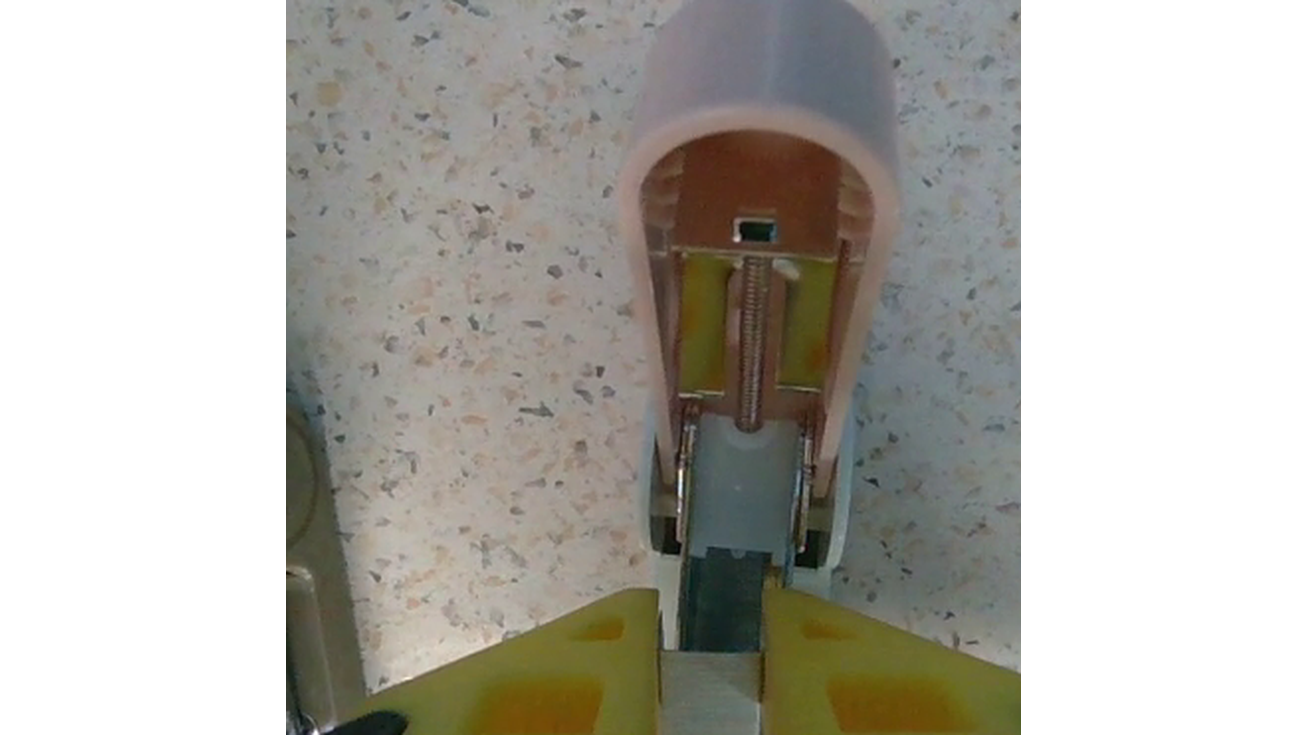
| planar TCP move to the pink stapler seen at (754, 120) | 0.2 centimetres to the right / 6.2 centimetres up |
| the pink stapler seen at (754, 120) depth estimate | 5.3 centimetres |
